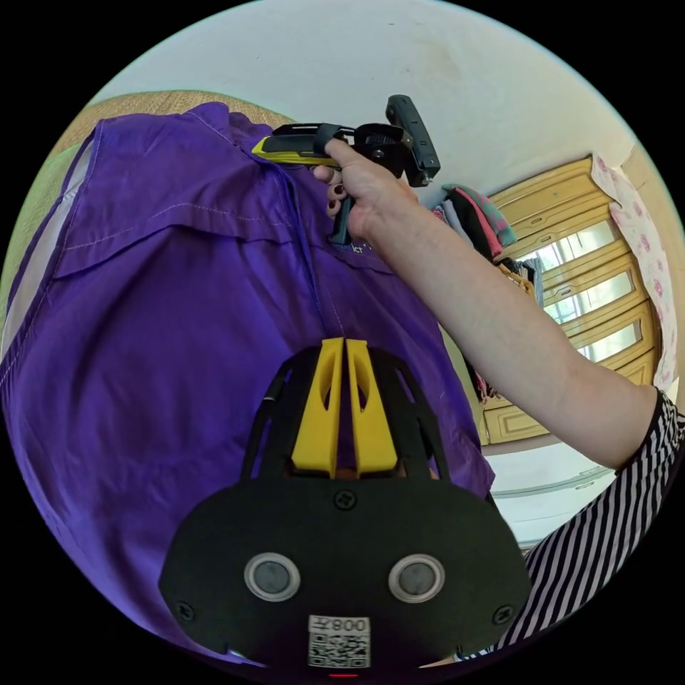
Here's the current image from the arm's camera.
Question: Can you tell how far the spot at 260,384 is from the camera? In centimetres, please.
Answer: 11.8cm

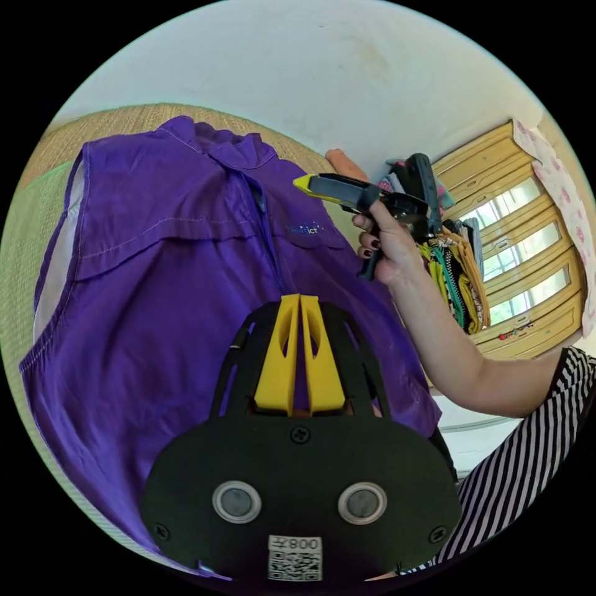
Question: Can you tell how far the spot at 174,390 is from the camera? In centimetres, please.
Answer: 10.0cm

